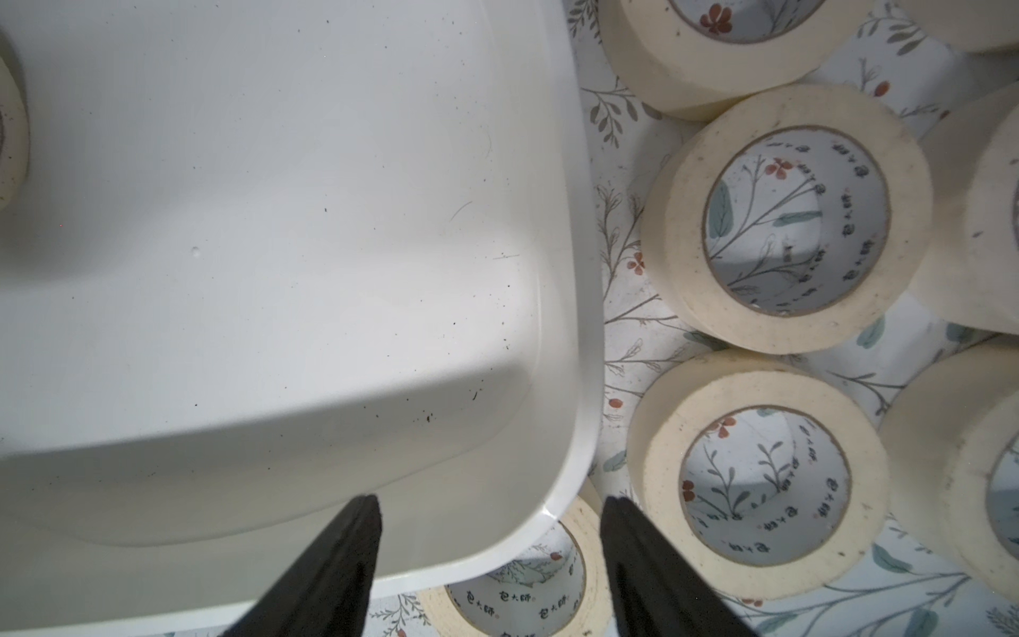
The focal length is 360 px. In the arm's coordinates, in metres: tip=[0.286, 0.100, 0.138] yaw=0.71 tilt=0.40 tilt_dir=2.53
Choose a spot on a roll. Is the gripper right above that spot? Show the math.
Roll: at (787, 222)
Going straight down, the gripper lands at: (518, 385)
Error right in the picture ≈ 0.150 m
Error up in the picture ≈ 0.090 m
Picture right, in the arm's axes = (cos(yaw), sin(yaw)) = (cos(0.71), sin(0.71)) = (0.758, 0.652)
Picture up, in the arm's axes = (-sin(yaw), cos(yaw)) = (-0.652, 0.758)
Move = error right · picture right + error up · picture up = 0.150 · (0.758, 0.652) + 0.090 · (-0.652, 0.758) = (0.055, 0.166) m
Goal = tip + move = (0.286, 0.100) + (0.055, 0.166) = (0.341, 0.266) m
Distance to move = √(0.055² + 0.166²) = 0.175 m
Lined up (within 0.02 m)? 0.175 ≥ 0.02, so no
